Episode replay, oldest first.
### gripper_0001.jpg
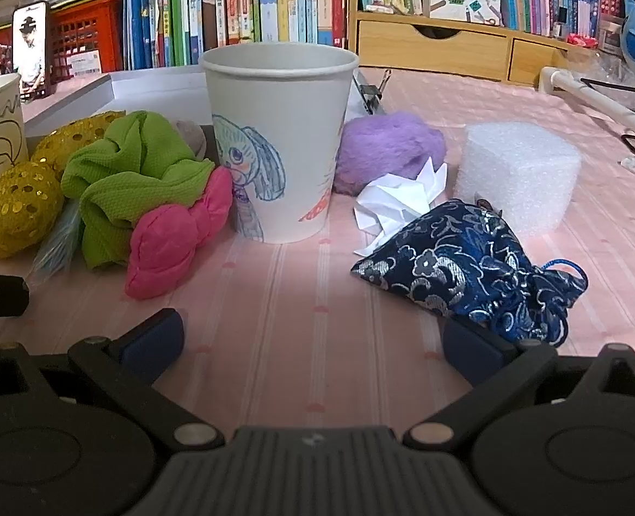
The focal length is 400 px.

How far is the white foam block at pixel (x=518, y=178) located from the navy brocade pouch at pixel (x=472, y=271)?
It's about 0.064 m.
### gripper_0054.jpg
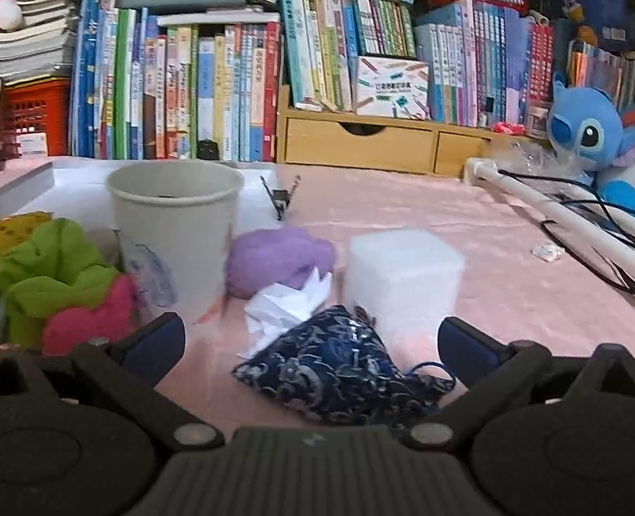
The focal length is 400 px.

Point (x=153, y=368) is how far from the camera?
It's 0.108 m away.
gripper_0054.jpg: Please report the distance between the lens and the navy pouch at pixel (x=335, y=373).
That's 0.170 m.
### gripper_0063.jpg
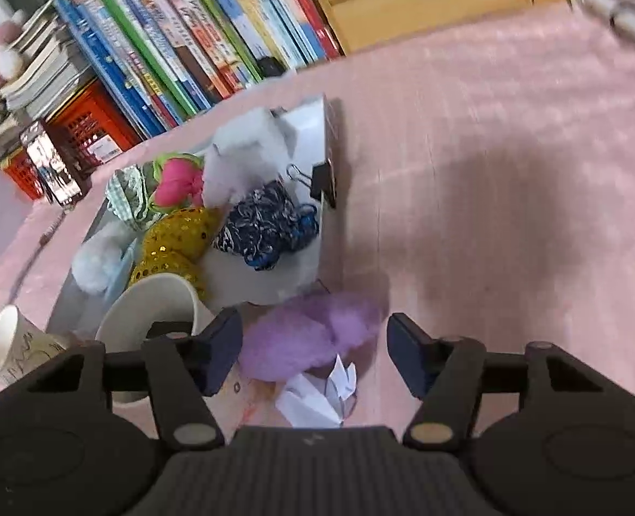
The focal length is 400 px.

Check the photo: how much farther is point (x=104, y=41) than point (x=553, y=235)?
The gap is 0.263 m.
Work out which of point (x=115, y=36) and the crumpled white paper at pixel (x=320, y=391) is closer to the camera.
The crumpled white paper at pixel (x=320, y=391) is in front.
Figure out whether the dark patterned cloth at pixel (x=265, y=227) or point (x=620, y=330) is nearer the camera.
point (x=620, y=330)
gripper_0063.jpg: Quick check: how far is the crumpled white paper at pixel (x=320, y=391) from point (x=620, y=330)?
They're about 0.159 m apart.
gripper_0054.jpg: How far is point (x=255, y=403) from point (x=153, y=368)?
It's about 0.088 m.
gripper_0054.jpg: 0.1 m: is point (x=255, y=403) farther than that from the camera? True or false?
True
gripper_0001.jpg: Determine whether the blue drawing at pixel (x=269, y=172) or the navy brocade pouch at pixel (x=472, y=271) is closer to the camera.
The navy brocade pouch is in front.
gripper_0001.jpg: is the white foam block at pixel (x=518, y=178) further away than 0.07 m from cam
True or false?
True
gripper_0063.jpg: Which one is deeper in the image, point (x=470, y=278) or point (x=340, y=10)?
Point (x=340, y=10), it's more distant.
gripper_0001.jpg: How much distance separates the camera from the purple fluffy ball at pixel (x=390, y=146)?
Roughly 0.202 m from the viewpoint.
